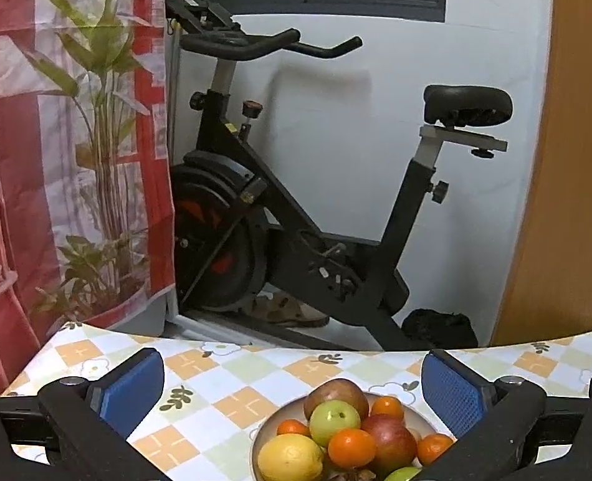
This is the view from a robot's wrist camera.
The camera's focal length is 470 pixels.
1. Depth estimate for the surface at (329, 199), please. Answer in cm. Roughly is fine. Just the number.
146
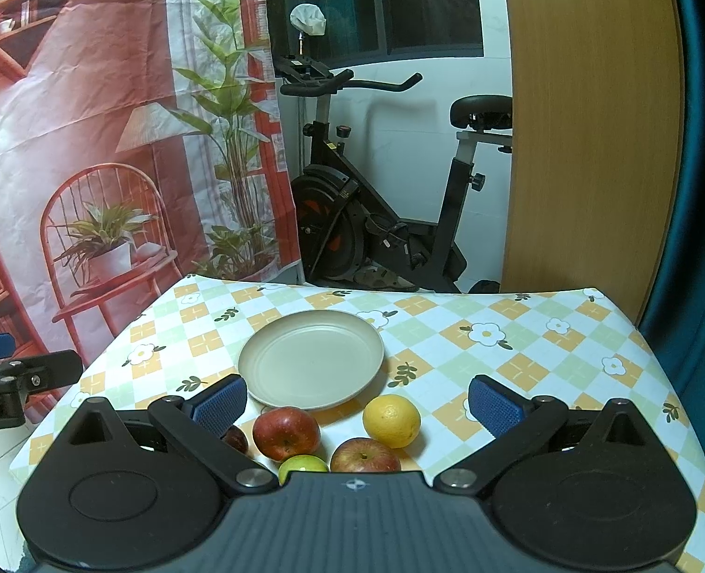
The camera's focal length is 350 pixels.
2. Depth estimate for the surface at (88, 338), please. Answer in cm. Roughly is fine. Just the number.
81
